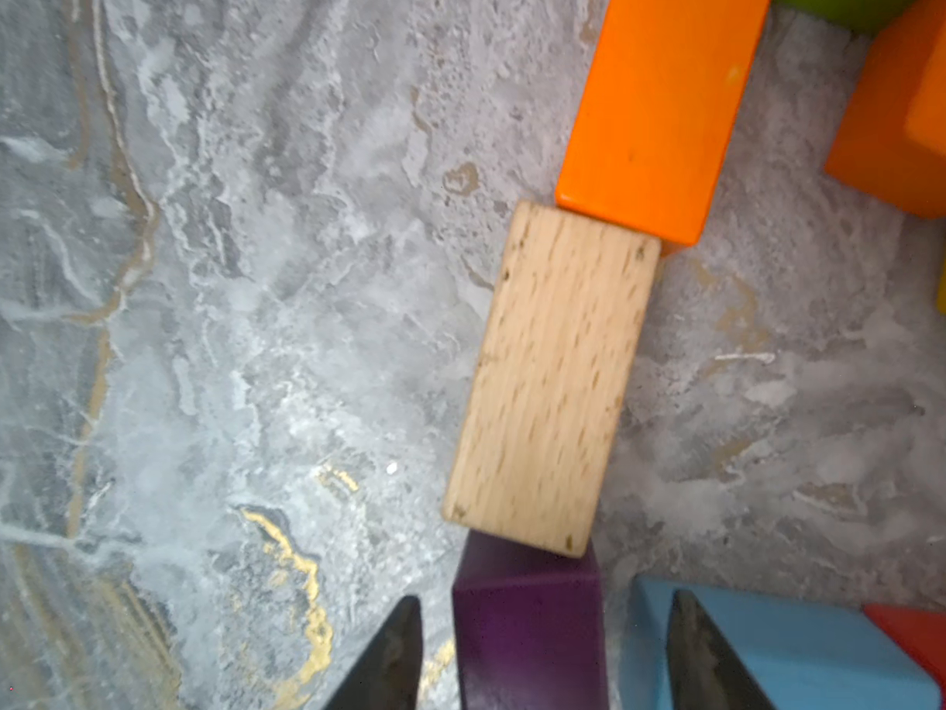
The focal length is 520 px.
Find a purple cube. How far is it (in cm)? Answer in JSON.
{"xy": [526, 594], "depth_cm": 9.7}
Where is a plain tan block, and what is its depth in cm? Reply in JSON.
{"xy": [572, 287], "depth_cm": 9.9}
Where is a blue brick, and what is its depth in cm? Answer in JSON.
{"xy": [856, 697], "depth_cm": 10.3}
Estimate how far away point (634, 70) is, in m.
0.098
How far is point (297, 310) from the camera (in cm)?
12.6
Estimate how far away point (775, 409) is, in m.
0.129
